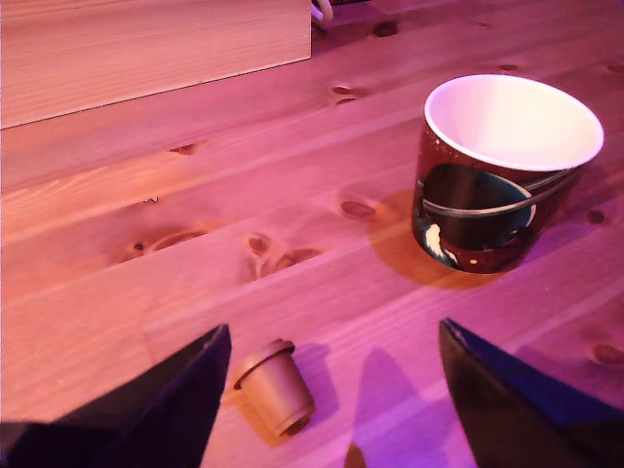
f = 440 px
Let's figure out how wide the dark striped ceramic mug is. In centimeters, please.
7.5 centimetres

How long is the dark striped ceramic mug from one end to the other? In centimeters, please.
10.6 centimetres

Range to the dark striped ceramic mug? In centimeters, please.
25.3 centimetres

